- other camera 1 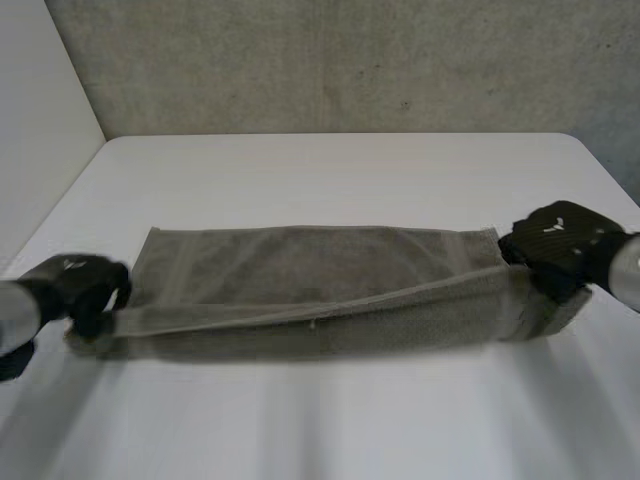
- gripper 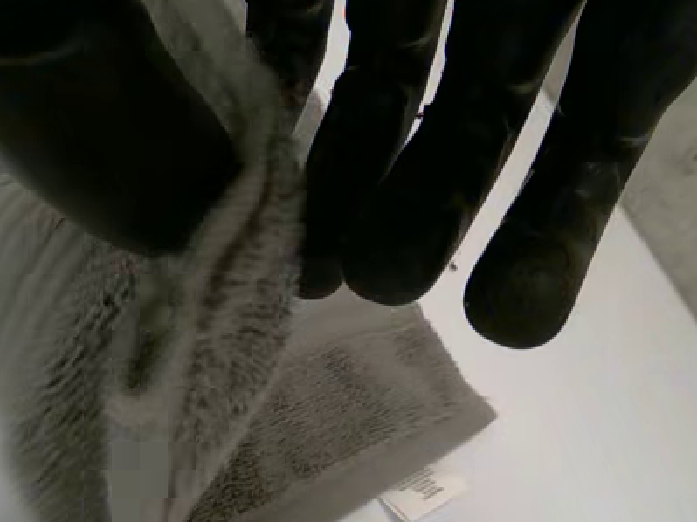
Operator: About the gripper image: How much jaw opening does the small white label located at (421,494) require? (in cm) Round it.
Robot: 2 cm
